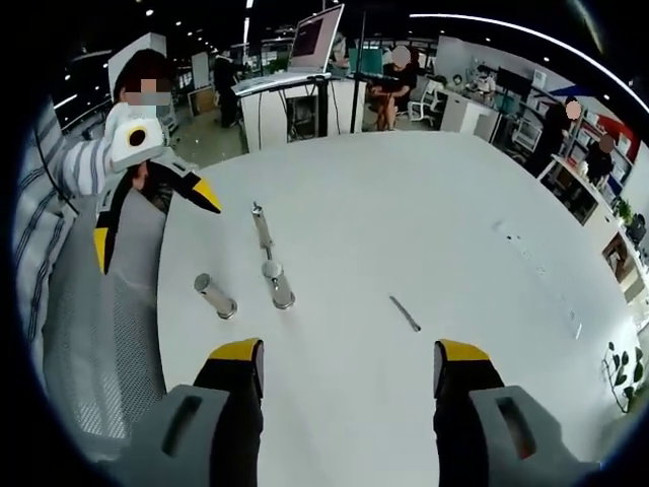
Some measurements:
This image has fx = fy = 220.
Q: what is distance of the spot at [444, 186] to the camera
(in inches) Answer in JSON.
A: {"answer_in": 16.1}
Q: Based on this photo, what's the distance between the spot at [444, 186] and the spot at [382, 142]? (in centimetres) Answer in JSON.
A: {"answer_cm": 22.5}
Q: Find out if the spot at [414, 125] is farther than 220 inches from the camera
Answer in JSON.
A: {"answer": false}
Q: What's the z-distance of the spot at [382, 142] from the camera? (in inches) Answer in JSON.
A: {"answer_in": 20.9}
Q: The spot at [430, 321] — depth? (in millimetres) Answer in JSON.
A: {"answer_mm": 222}
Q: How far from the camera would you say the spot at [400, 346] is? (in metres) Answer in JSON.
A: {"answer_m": 0.203}
